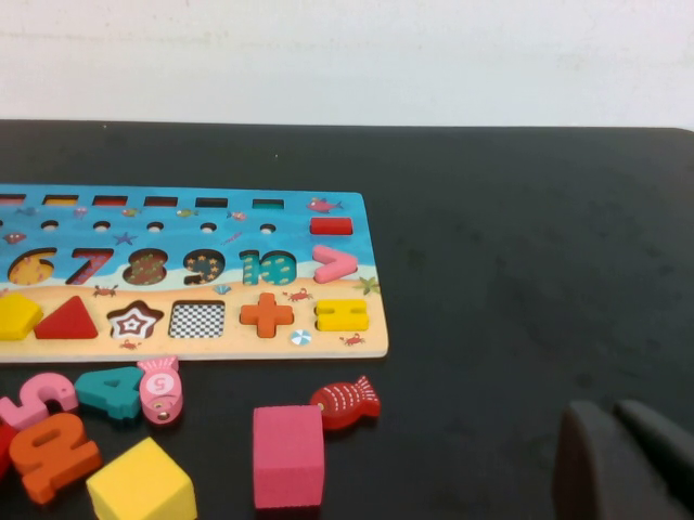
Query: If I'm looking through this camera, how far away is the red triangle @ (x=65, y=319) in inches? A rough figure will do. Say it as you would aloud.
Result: Fourteen inches.
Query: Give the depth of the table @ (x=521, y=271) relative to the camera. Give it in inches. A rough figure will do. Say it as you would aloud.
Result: Seventeen inches.
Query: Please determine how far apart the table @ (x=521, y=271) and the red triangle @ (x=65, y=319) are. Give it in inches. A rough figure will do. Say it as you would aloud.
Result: Eleven inches.
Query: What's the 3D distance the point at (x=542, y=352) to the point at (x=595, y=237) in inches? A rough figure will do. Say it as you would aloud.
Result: Five inches.
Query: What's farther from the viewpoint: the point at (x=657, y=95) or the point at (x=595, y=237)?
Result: The point at (x=657, y=95).
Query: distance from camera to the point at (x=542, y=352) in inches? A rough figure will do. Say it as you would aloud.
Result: Fifteen inches.
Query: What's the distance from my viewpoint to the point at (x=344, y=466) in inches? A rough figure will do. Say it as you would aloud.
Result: Twelve inches.
